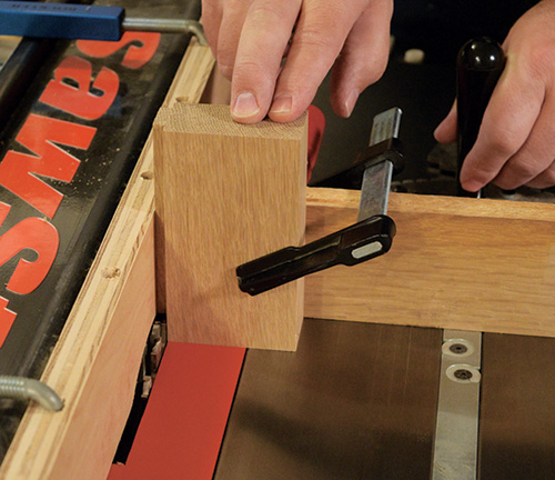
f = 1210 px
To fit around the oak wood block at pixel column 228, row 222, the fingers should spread 3.2 inches.
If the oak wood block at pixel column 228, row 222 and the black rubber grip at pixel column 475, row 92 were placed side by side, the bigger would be the oak wood block.
